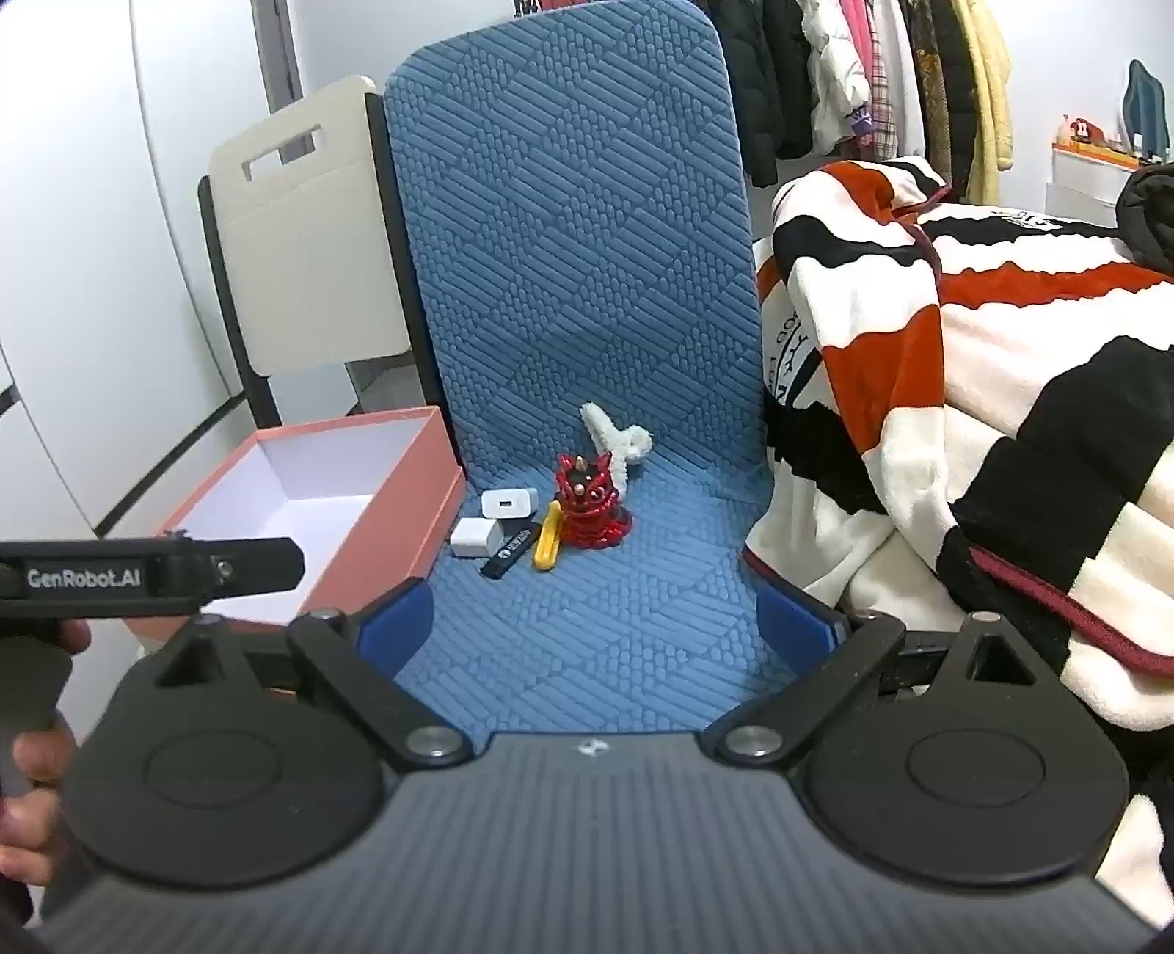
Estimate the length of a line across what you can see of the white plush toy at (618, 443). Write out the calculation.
Real span: about 5.6 cm
Opposite edges: (599, 453), (646, 429)
Span in pixels = sqrt((646 - 599)^2 + (453 - 429)^2) = 53 px
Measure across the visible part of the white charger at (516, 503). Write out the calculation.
Real span: about 6.0 cm
Opposite edges: (481, 505), (538, 502)
Span in pixels = sqrt((538 - 481)^2 + (505 - 502)^2) = 57 px
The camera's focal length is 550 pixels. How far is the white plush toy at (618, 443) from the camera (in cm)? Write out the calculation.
Depth = focal length * real span / span in pixels = 550 * 5.6 / 53 = 58.1 cm
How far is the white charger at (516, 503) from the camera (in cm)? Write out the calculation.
Depth = focal length * real span / span in pixels = 550 * 6.0 / 57 = 57.9 cm
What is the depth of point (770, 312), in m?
0.54
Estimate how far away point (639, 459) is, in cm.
58.3
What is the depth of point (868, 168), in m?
0.54
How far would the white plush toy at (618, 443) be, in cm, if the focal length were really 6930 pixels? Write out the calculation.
Depth = focal length * real span / span in pixels = 6930 * 5.6 / 53 = 732.2 cm
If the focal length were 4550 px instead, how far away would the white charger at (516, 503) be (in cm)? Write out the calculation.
Depth = focal length * real span / span in pixels = 4550 * 6.0 / 57 = 478.9 cm
